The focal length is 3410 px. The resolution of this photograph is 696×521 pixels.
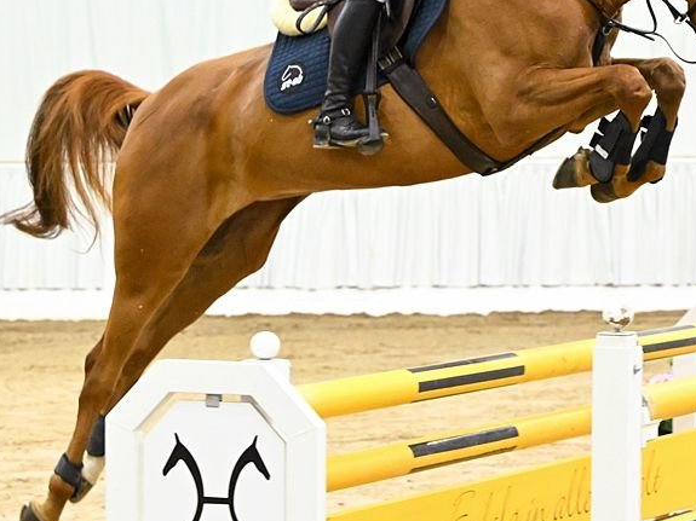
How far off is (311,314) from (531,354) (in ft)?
47.1

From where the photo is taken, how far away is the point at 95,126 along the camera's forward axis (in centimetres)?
949

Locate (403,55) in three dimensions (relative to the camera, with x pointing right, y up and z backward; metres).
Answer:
(0.13, 0.47, -7.71)

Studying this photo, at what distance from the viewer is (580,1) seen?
756 cm

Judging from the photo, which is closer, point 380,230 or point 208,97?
point 208,97

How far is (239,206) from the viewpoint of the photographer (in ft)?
28.0

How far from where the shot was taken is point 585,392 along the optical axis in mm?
15992

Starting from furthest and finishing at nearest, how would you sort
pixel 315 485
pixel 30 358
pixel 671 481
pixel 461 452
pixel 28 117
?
1. pixel 28 117
2. pixel 30 358
3. pixel 671 481
4. pixel 461 452
5. pixel 315 485

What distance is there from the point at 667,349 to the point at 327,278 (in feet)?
44.7

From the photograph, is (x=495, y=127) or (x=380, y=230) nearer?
(x=495, y=127)

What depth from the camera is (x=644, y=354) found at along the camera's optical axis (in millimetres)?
7936

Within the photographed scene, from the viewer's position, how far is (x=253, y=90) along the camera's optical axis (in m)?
8.31

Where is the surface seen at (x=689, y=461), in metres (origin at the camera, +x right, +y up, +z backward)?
(0.86, -0.51, -8.57)

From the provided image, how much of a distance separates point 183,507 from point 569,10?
2286 millimetres

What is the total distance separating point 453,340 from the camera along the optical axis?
62.1 feet

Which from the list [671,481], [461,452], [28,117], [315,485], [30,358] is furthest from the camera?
[28,117]

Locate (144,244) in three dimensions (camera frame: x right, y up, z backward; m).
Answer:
(-0.52, 0.04, -8.69)

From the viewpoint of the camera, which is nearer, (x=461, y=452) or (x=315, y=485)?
(x=315, y=485)

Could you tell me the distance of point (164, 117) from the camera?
28.7 feet

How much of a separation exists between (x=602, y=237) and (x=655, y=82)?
1378 centimetres

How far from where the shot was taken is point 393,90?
7.69 meters

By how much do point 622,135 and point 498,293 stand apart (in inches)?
559

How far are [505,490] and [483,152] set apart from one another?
793mm
